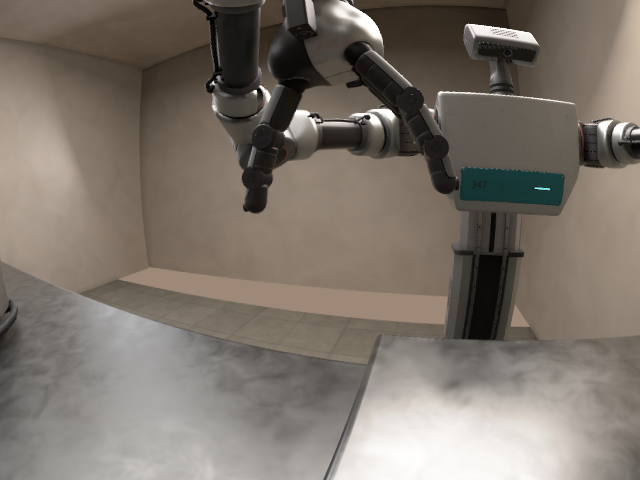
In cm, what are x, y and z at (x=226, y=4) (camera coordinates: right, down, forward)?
(-8.5, -21.5, 21.5)

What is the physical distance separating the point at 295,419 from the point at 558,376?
0.360 meters

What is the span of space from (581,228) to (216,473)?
200.2 centimetres

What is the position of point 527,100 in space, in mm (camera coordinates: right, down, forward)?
(467, -314, 535)

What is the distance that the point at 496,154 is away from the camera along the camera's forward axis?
586mm

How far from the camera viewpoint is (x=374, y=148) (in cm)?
61.8

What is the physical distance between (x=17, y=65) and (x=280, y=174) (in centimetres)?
336.3

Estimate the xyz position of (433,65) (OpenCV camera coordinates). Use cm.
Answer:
(109.3, -168.0, 250.4)

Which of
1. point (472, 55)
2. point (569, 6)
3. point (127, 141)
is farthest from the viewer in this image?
point (127, 141)

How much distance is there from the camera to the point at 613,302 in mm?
969

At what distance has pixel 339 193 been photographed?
9.998ft

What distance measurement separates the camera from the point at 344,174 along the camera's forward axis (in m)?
2.995

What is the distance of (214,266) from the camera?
371.6cm

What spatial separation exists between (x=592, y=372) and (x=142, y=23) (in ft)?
12.973

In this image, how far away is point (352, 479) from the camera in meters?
0.207

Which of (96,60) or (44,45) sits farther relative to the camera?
(96,60)

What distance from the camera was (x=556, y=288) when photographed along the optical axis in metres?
1.658

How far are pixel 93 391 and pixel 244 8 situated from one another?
0.566 metres

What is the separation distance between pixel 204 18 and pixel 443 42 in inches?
97.73

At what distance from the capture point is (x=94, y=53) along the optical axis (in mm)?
2647

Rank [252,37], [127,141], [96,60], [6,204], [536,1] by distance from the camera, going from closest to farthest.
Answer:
[252,37] < [536,1] < [6,204] < [96,60] < [127,141]

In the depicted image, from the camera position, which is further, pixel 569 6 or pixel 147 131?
pixel 147 131

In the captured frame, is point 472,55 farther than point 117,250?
No
